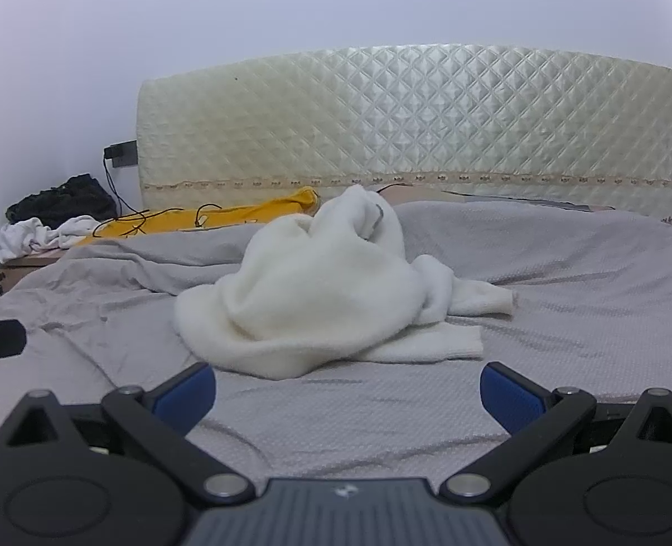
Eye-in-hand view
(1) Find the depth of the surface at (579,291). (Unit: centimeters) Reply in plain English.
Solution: The distance between the lens and the surface at (579,291) is 56.3 centimeters.
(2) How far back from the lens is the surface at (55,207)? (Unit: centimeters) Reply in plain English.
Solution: The surface at (55,207) sits 113.0 centimeters from the camera.
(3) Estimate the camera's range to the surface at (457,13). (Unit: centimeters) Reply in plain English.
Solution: The surface at (457,13) appears at a camera distance of 96.8 centimeters.
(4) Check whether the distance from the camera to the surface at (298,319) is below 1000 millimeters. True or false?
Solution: true
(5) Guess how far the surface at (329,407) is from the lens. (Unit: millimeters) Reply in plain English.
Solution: The z-distance from the camera to the surface at (329,407) is 361 millimeters.
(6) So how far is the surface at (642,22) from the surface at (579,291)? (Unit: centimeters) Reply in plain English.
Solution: The distance separating the surface at (642,22) and the surface at (579,291) is roughly 105.0 centimeters.
